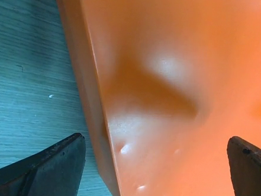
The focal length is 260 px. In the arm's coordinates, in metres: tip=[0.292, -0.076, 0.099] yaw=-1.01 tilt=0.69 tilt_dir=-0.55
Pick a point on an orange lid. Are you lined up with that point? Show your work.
Orange lid: at (217, 53)
Where the gripper would land if lowered straight down: (153, 136)
Gap right in the image ≈ 0.043 m
Gap up in the image ≈ 0.043 m
Image right, in the arm's axes = (cos(yaw), sin(yaw)) = (cos(-1.01), sin(-1.01)) = (0.532, -0.847)
Image up, in the arm's axes = (-sin(yaw), cos(yaw)) = (0.847, 0.532)
Move = gap right × image right + gap up × image up = 0.043 × (0.532, -0.847) + 0.043 × (0.847, 0.532) = (0.059, -0.014) m
New position = tip + move = (0.292, -0.076) + (0.059, -0.014) = (0.351, -0.090) m
Length of the move = √(0.059² + (-0.014)²) = 0.061 m
Lined up (within 0.02 m)? 0.061 ≥ 0.02, so no
